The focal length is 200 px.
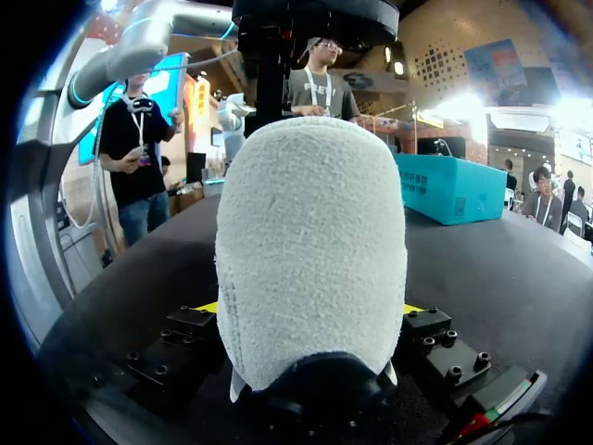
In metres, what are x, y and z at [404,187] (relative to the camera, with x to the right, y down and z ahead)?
(0.252, -0.108, 0.469)

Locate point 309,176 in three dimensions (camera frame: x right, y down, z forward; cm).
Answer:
(0.0, -1.3, 4.8)

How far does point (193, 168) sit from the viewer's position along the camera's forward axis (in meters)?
1.617

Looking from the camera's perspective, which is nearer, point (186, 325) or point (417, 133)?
point (186, 325)

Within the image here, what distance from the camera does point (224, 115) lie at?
3.478 feet

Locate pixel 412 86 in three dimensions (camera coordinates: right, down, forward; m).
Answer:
(3.262, -4.485, 4.327)

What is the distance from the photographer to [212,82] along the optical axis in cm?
386.6

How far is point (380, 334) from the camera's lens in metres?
0.048

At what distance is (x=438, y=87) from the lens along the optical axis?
11.650ft

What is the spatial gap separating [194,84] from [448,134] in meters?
7.071

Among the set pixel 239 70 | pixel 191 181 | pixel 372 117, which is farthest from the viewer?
pixel 372 117

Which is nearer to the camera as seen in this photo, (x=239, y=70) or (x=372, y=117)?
(x=239, y=70)

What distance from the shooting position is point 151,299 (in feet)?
0.482

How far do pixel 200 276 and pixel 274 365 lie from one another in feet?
0.645

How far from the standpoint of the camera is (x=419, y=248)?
250 mm

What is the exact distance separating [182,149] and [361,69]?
5501 millimetres

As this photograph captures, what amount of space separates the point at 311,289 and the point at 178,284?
20.9 cm

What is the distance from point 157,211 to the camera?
2.874 ft

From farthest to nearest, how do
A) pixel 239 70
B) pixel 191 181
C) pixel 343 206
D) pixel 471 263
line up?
pixel 239 70, pixel 191 181, pixel 471 263, pixel 343 206

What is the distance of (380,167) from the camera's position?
5.2 centimetres

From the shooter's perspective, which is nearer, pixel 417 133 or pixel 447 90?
pixel 447 90

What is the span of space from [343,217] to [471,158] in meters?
5.836

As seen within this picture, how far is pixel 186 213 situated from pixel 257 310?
56.2 cm
